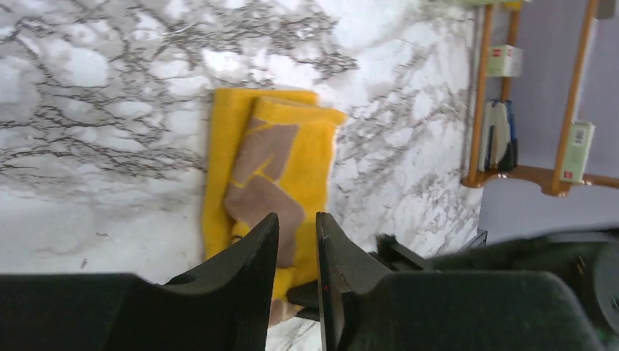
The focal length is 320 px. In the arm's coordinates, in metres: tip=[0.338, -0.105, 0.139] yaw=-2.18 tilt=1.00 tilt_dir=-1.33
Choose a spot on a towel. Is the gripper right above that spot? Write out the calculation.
Towel: pixel (271, 128)
Where the gripper would land: (182, 182)
Error right in the picture ≈ 0.069 m
Error up in the picture ≈ 0.038 m
Picture right, in the arm's axes = (cos(yaw), sin(yaw)) = (cos(-2.18), sin(-2.18)) = (-0.572, -0.820)
Picture up, in the arm's axes = (-sin(yaw), cos(yaw)) = (0.820, -0.572)
Move = error right * picture right + error up * picture up = 0.069 * (-0.572, -0.820) + 0.038 * (0.820, -0.572) = (-0.008, -0.078) m
New position = tip + move = (0.338, -0.105) + (-0.008, -0.078) = (0.330, -0.183) m
Distance to move = sqrt((-0.008)^2 + (-0.078)^2) = 0.078 m
Lined up (within 0.02 m)? 0.078 >= 0.02, so no
